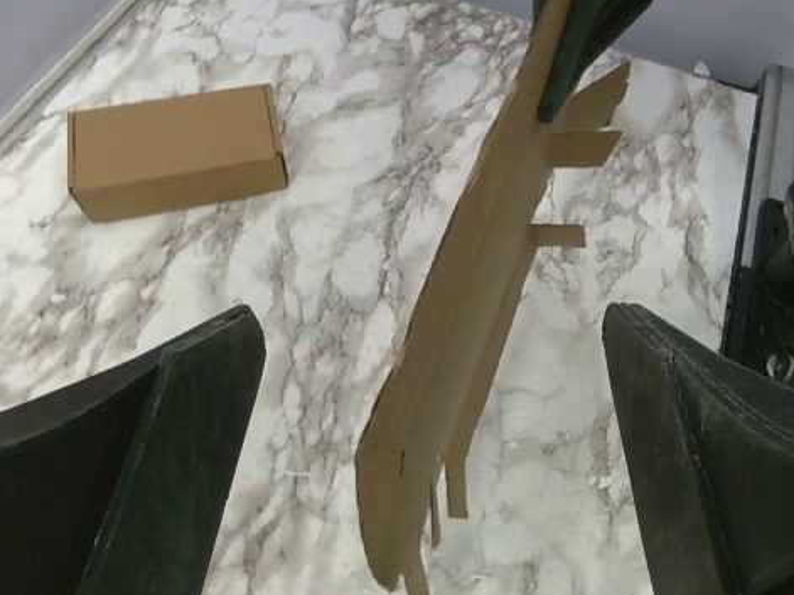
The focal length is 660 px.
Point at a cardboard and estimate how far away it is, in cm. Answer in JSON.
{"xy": [179, 152], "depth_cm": 59.1}
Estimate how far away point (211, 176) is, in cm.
59.6
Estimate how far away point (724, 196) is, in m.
0.691
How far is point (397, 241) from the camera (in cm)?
62.4
